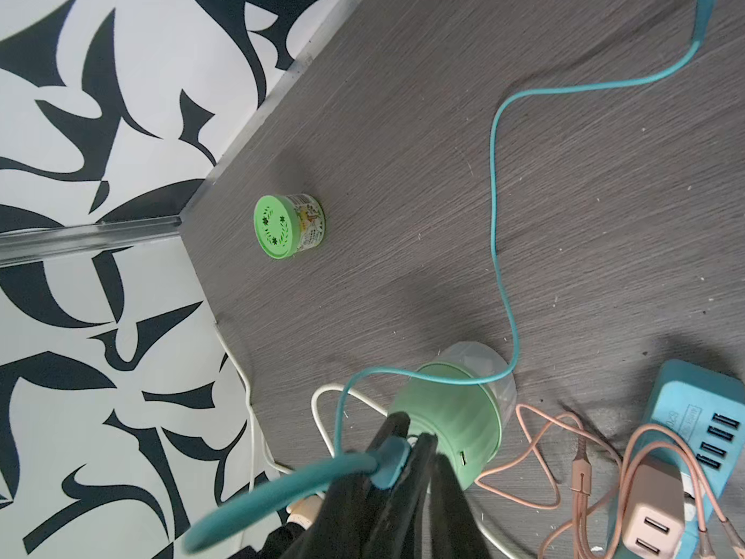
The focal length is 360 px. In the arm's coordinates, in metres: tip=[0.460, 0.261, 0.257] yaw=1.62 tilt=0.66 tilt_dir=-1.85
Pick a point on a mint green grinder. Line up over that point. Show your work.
Mint green grinder: at (448, 419)
Going straight down, the gripper lands at: (597, 268)
Error right in the picture ≈ -0.065 m
Error up in the picture ≈ -0.091 m
Picture right, in the arm's axes = (cos(yaw), sin(yaw)) = (cos(1.62), sin(1.62)) = (-0.049, 0.999)
Picture up, in the arm's axes = (-sin(yaw), cos(yaw)) = (-0.999, -0.049)
Move = error right × picture right + error up × picture up = -0.065 × (-0.049, 0.999) + (-0.091) × (-0.999, -0.049) = (0.094, -0.060) m
New position = tip + move = (0.460, 0.261) + (0.094, -0.060) = (0.554, 0.201) m
Distance to move = √(0.094² + (-0.060)²) = 0.112 m
Lined up to begin with (within 0.02 m)? 0.112 ≥ 0.02, so no
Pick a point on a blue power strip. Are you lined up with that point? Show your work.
Blue power strip: at (698, 414)
Going straight down, the gripper lands at: (597, 268)
Error right in the picture ≈ 0.075 m
Error up in the picture ≈ -0.074 m
Picture right, in the arm's axes = (cos(yaw), sin(yaw)) = (cos(1.62), sin(1.62)) = (-0.049, 0.999)
Picture up, in the arm's axes = (-sin(yaw), cos(yaw)) = (-0.999, -0.049)
Move = error right × picture right + error up × picture up = 0.075 × (-0.049, 0.999) + (-0.074) × (-0.999, -0.049) = (0.070, 0.079) m
New position = tip + move = (0.460, 0.261) + (0.070, 0.079) = (0.530, 0.340) m
Distance to move = √(0.070² + 0.079²) = 0.106 m
Lined up (within 0.02 m)? 0.106 ≥ 0.02, so no
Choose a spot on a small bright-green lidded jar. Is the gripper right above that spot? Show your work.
Small bright-green lidded jar: at (286, 224)
Going straight down, the gripper lands at: (597, 268)
Error right in the picture ≈ -0.299 m
Error up in the picture ≈ 0.010 m
Picture right, in the arm's axes = (cos(yaw), sin(yaw)) = (cos(1.62), sin(1.62)) = (-0.049, 0.999)
Picture up, in the arm's axes = (-sin(yaw), cos(yaw)) = (-0.999, -0.049)
Move = error right × picture right + error up × picture up = -0.299 × (-0.049, 0.999) + 0.010 × (-0.999, -0.049) = (0.005, -0.299) m
New position = tip + move = (0.460, 0.261) + (0.005, -0.299) = (0.465, -0.038) m
Distance to move = √(0.005² + (-0.299)²) = 0.299 m
Lined up (within 0.02 m)? 0.299 ≥ 0.02, so no
